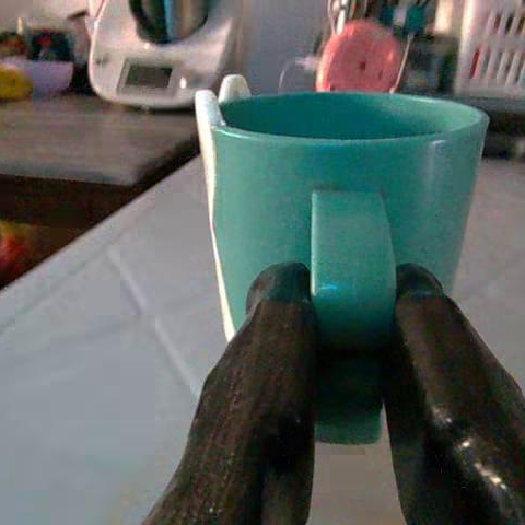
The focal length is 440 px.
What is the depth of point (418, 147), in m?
0.099
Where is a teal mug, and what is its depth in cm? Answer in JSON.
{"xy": [350, 185], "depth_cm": 9.8}
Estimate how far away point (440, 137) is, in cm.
10.2
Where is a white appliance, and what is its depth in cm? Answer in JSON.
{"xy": [133, 71], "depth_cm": 86.7}
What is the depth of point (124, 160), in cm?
55.8
